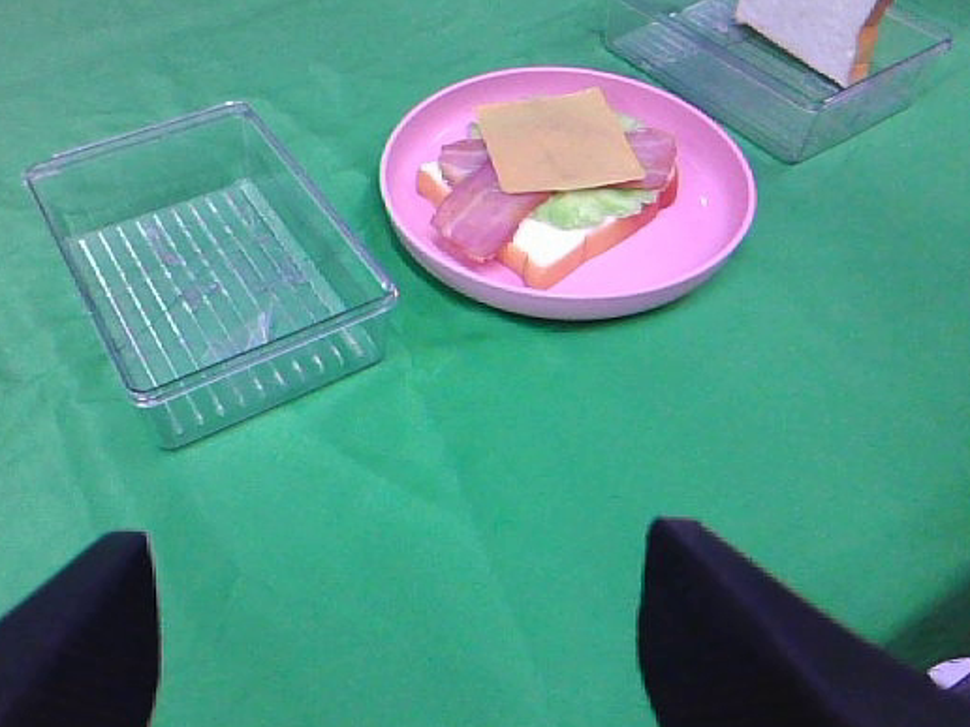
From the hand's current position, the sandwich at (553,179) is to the right.
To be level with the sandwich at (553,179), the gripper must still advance 0.418 m.
